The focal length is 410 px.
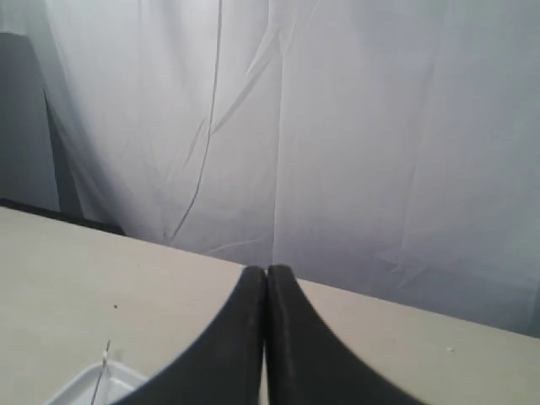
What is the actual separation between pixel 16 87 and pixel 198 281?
31.46 inches

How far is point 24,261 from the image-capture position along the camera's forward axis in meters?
0.707

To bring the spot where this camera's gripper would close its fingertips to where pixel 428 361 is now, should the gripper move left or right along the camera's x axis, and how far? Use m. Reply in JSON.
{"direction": "right", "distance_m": 0.214}

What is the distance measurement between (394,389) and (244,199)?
0.809 meters

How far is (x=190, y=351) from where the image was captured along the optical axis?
7.5 centimetres

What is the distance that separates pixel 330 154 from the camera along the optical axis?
76.1cm

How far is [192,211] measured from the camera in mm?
935

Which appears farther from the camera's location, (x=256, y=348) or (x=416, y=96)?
(x=416, y=96)

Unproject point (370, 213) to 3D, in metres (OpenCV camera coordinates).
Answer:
(0.189, 0.053, 0.773)

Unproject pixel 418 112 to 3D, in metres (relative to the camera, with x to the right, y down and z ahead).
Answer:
(0.244, -0.118, 0.680)

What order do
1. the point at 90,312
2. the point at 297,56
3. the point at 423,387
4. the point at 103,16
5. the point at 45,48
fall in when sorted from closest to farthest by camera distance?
the point at 423,387
the point at 90,312
the point at 297,56
the point at 103,16
the point at 45,48

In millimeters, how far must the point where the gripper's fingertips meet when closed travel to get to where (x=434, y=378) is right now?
515

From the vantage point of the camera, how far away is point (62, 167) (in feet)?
3.841

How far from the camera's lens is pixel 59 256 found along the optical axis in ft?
2.379

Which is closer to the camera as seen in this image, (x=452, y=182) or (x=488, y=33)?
(x=488, y=33)

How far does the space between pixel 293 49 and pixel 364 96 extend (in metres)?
0.147

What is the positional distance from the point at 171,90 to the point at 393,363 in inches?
24.69

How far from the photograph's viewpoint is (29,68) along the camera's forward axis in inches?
41.58

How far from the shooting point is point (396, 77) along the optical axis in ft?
2.207

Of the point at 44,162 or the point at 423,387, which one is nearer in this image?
the point at 423,387

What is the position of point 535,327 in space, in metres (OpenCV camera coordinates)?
(0.467, 0.250, 0.735)

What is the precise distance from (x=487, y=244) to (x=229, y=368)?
753mm

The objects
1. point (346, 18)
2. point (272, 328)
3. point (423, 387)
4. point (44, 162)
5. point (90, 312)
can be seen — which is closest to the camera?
point (272, 328)

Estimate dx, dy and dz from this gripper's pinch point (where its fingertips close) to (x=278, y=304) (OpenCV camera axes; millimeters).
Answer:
(3, -5, -27)

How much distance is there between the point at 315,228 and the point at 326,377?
2.520 ft

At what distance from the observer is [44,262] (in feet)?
2.315

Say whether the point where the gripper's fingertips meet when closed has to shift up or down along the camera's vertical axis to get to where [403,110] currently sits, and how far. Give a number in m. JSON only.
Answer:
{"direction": "up", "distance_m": 0.156}
